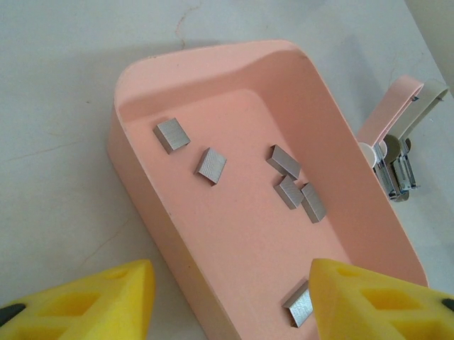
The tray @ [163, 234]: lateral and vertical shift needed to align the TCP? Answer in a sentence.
The move is 0.026 metres to the left and 0.004 metres up.

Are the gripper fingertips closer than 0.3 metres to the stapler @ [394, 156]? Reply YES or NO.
YES

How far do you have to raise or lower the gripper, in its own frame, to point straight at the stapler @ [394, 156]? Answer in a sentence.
The up/down move of the end effector in its own frame that lines it up with the stapler @ [394, 156] is 0.028 metres down.

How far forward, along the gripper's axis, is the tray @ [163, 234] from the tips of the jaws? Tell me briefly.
0.016 metres along the approach axis.

